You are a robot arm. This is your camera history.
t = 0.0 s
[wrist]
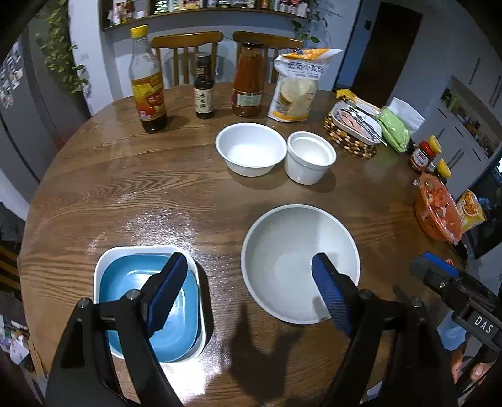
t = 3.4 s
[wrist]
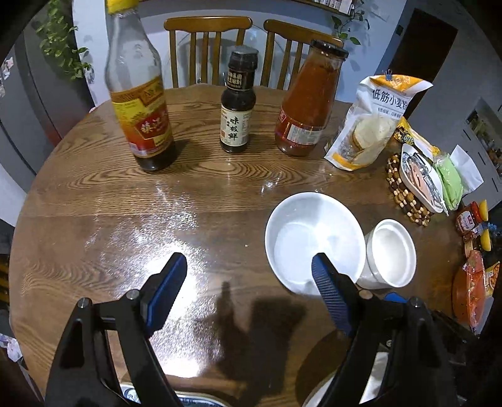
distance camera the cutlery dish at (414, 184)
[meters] 0.263m.
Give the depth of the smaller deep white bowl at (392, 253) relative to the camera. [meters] 0.201m.
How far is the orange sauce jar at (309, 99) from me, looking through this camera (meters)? 0.211m.
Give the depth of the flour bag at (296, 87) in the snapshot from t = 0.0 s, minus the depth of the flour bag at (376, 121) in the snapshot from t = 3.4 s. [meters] 0.143m.
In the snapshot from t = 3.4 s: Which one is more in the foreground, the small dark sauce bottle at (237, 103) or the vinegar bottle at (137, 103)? The vinegar bottle.
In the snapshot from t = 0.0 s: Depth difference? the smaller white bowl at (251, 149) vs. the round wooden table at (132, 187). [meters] 0.065m.
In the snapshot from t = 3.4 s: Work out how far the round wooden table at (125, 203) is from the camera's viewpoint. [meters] 0.221m.
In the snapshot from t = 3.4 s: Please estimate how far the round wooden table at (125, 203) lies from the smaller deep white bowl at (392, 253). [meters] 0.365m.
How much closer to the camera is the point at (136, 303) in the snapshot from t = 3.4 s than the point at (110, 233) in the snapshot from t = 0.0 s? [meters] 0.172m.
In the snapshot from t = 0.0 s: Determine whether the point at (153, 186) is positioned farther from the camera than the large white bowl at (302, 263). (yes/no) Yes.
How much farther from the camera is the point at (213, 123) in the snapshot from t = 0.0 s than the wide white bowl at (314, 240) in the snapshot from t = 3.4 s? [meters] 0.177m.
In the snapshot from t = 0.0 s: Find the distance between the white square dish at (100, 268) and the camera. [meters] 0.181m.
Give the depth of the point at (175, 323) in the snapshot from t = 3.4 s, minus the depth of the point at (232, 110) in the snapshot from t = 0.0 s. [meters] -0.262m.
